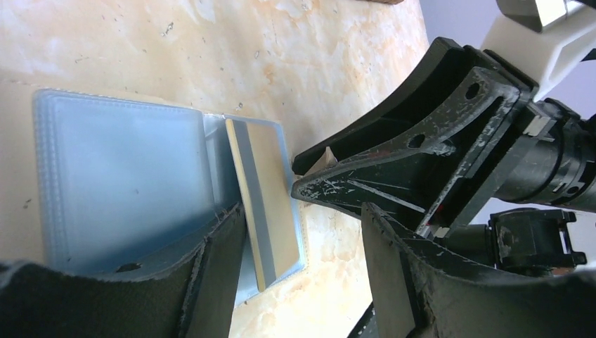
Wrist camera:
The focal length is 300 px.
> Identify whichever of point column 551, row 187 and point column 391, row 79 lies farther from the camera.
point column 391, row 79
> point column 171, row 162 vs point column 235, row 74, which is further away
point column 235, row 74
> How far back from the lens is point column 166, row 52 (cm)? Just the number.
14.8
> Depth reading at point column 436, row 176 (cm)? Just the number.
16.8
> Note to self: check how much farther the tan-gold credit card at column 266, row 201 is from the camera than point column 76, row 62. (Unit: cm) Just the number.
5.1
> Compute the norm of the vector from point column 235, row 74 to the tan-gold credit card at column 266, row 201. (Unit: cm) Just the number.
7.8
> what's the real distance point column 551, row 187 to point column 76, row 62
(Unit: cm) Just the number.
23.8
